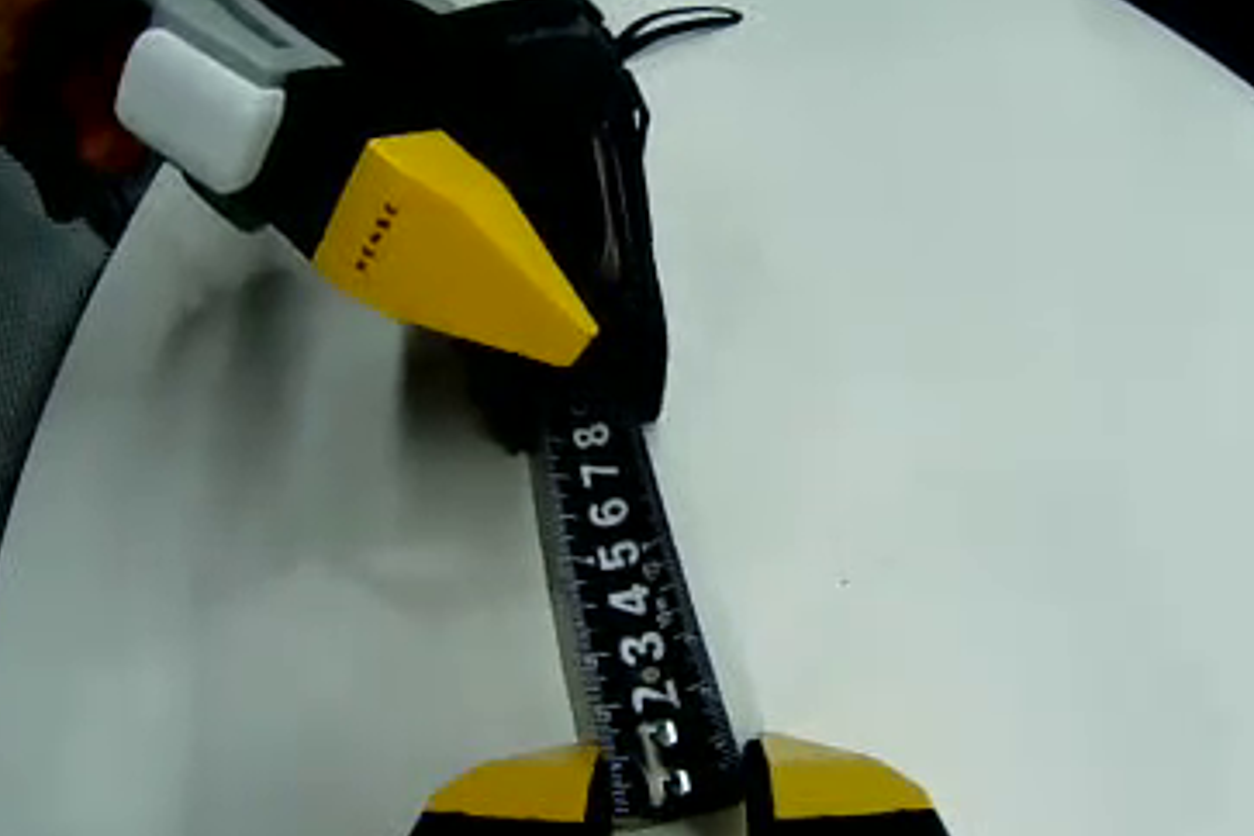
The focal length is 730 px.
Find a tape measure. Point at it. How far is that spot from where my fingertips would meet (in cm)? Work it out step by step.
Where the fingertips would meet: pixel (677, 731), depth ~ 12.5 cm
Tape measure: pixel (640, 671), depth ~ 11.6 cm
Ahead = object depth - fingertip depth = 11.6 - 12.5 = -0.9 cm
Right of the fingertips ~ -0.6 cm
Down from the fingertips ~ -1.6 cm
Total distance = sqrt(ahead**2 + right**2 + down**2) = sqrt((-0.9)**2 + (-0.6)**2 + (-1.6)**2) = 1.9 cm
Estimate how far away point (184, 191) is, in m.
0.271
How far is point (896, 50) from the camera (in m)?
0.294
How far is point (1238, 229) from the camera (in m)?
0.210
